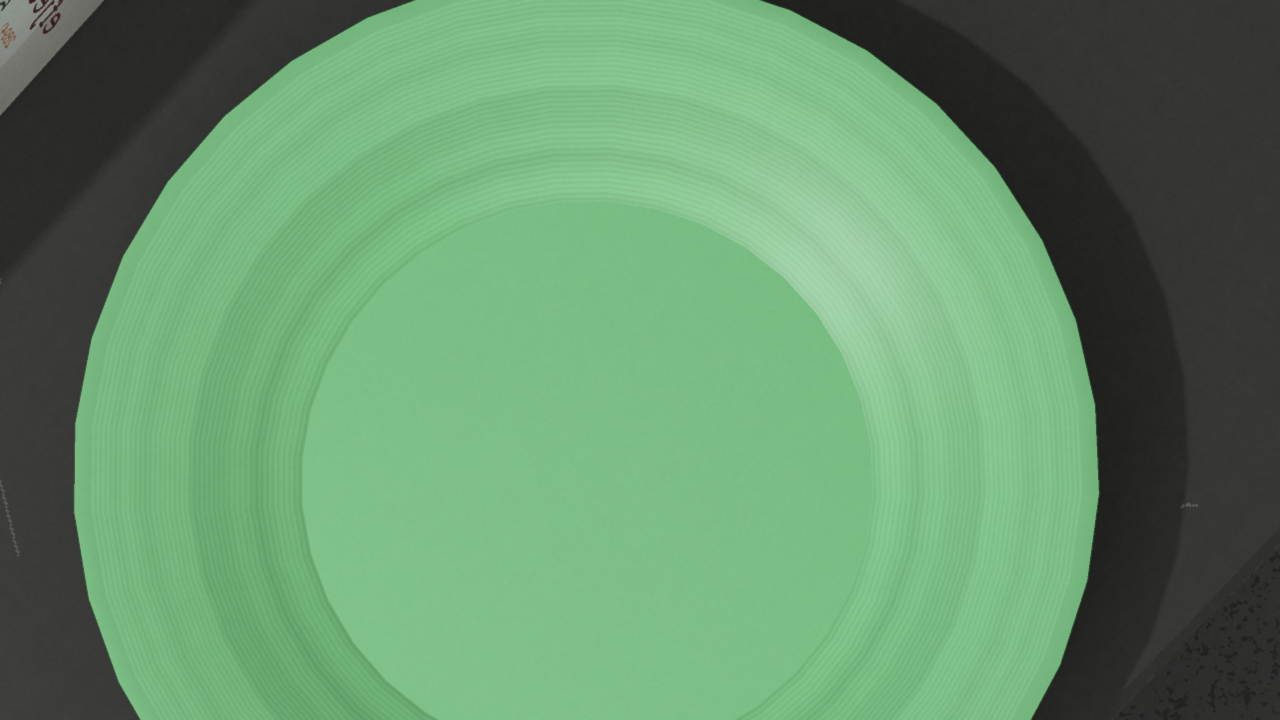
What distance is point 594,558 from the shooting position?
78.1 centimetres

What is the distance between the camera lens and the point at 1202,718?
1.534m

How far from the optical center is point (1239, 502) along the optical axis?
0.788 metres

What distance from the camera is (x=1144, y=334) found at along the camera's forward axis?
2.611 feet

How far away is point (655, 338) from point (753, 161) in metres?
0.039

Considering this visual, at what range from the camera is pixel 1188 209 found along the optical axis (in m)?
0.801

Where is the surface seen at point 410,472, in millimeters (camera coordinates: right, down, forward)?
(-44, 22, 785)

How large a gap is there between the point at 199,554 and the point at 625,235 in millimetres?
104

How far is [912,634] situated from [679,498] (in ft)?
0.171

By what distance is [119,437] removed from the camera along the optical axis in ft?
2.530

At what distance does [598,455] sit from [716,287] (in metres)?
0.040

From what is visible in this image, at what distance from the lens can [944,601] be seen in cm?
77.2

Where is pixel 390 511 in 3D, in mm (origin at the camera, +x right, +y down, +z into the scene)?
(-48, 29, 783)

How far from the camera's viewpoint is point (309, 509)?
0.783 meters

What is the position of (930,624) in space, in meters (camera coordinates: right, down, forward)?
(0.055, 0.050, 0.772)

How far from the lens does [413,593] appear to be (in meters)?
0.780

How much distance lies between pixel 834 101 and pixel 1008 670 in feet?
0.378

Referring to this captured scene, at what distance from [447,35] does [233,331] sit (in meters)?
0.071
